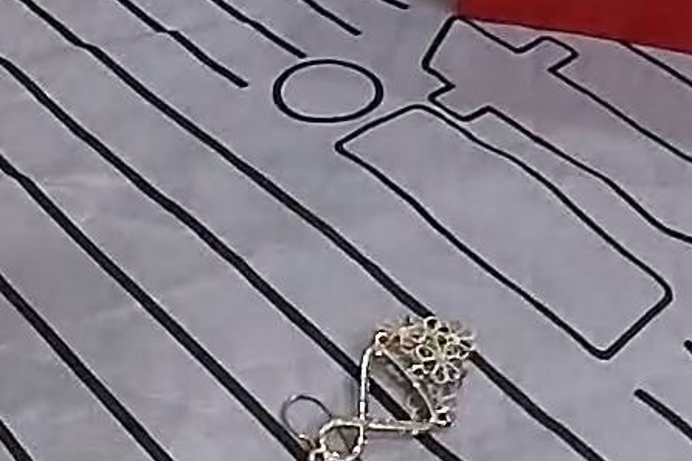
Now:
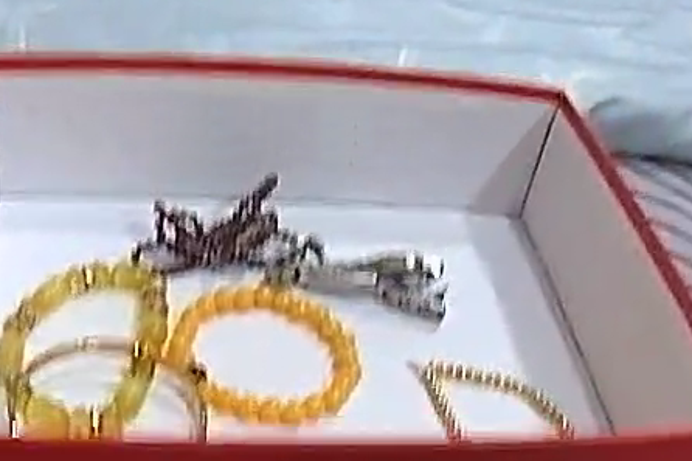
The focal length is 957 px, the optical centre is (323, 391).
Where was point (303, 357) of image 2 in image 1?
out of view
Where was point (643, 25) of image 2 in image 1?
out of view
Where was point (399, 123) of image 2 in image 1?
out of view
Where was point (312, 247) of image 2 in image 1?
out of view
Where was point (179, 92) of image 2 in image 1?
out of view
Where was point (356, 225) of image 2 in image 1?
out of view
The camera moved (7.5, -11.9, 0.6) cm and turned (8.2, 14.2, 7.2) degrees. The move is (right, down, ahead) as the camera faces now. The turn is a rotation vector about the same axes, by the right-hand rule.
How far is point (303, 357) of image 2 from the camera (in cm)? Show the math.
In image 1: out of view, so can't triangulate
Estimated depth: about 32.8 cm
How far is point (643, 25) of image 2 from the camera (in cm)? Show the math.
In image 1: out of view, so can't triangulate
Estimated depth: about 51.3 cm
